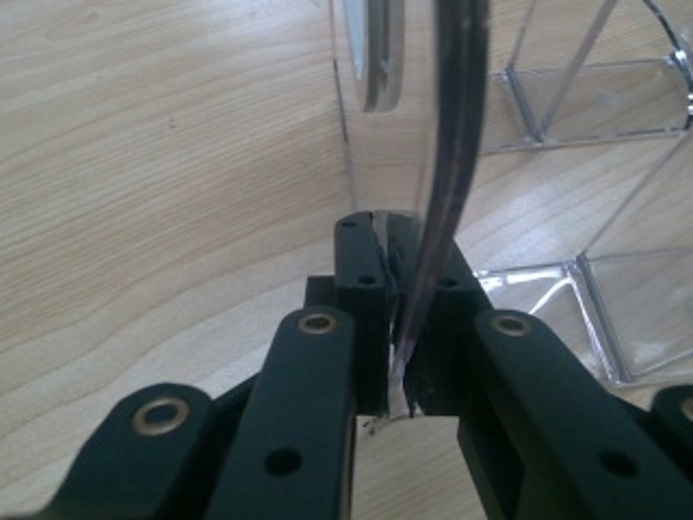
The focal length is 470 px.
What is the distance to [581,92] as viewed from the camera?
210 mm

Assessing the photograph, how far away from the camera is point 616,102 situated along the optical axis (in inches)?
8.14

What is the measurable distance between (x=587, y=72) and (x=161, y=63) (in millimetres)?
201

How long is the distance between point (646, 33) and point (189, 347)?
0.834ft

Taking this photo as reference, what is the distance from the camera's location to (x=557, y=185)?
18.8cm

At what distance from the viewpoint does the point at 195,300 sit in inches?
6.70

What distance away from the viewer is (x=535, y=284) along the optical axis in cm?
16.9

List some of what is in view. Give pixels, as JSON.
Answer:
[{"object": "thin transparent wall", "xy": [436, 217]}]

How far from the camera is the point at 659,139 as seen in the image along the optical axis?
0.646 ft

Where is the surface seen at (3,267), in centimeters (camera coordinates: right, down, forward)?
(-12.9, 0.3, 17.9)

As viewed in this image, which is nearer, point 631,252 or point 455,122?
point 455,122

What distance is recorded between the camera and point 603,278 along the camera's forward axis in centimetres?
16.9

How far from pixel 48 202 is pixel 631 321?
22.7 cm

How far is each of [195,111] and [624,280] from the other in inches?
7.43

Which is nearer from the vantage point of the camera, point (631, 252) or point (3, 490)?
point (3, 490)

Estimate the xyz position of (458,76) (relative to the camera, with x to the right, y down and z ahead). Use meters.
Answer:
(0.014, -0.023, 0.058)

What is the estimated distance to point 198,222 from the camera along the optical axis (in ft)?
0.607

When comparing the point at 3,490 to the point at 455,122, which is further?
the point at 3,490
